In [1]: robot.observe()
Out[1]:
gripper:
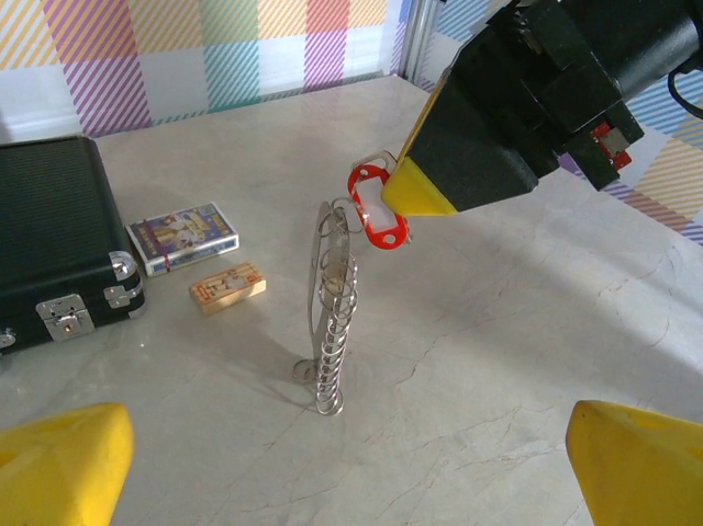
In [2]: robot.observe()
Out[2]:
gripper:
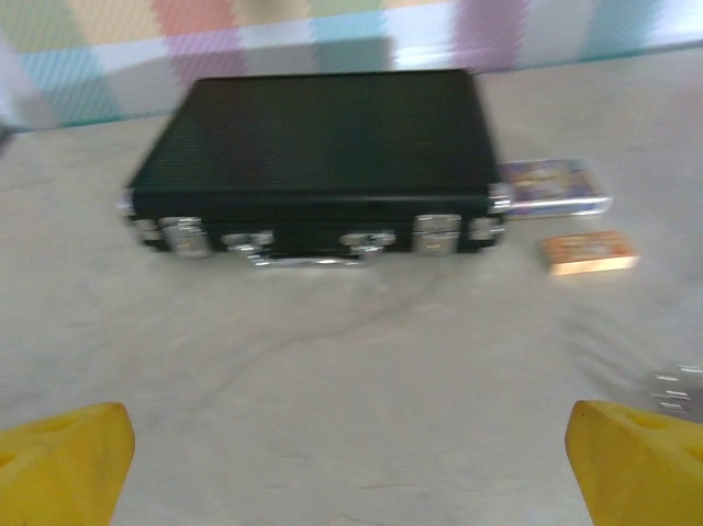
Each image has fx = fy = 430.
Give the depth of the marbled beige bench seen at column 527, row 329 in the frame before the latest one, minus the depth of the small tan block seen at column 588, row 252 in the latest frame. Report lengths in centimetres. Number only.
7.5
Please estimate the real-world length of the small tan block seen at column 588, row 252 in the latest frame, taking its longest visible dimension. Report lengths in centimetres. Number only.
6.5
